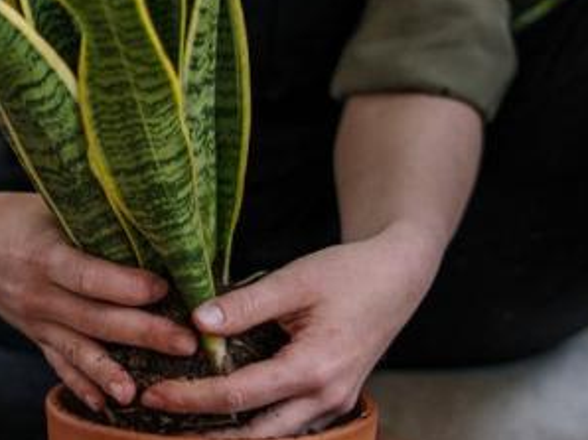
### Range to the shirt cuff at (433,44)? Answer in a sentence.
I'd estimate 1.91 metres.

